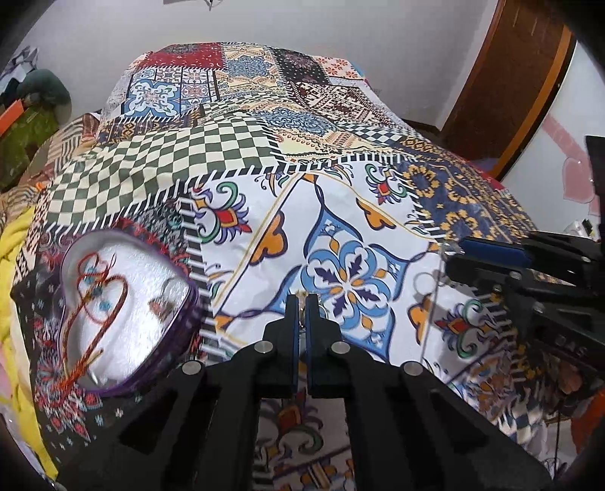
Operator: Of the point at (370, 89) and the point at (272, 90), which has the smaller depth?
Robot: That would be the point at (272, 90).
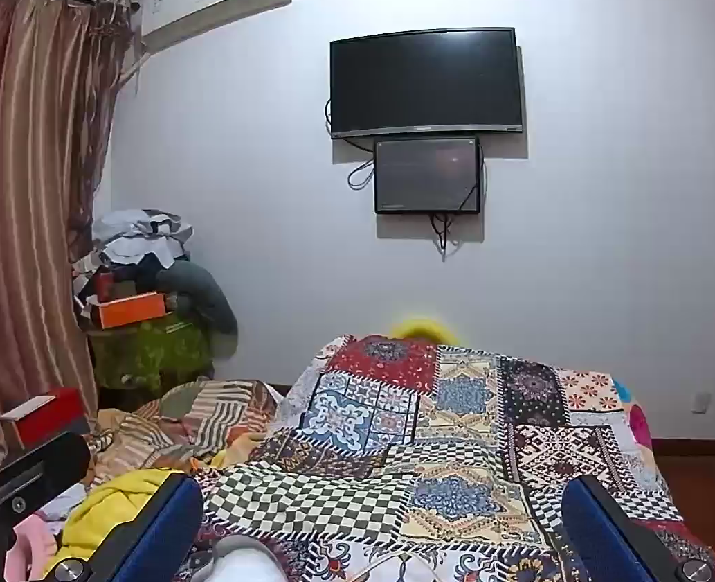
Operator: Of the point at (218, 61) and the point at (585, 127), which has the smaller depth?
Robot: That would be the point at (585, 127).
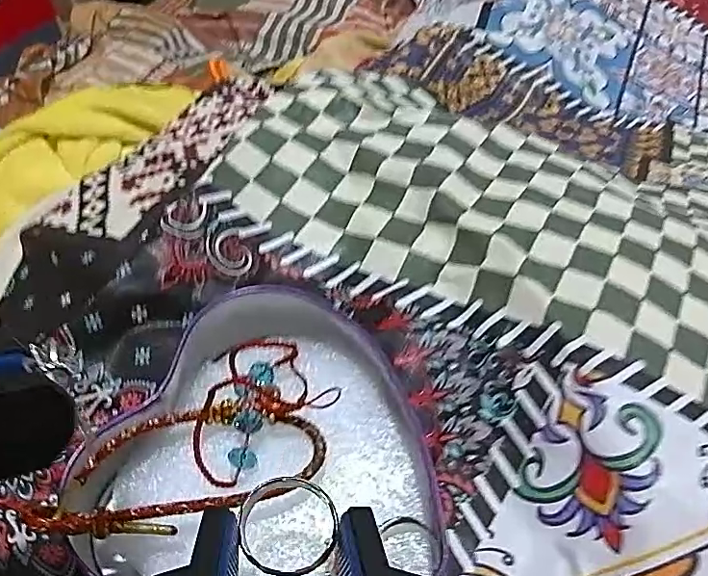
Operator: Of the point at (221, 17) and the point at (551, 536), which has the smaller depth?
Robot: That would be the point at (551, 536).
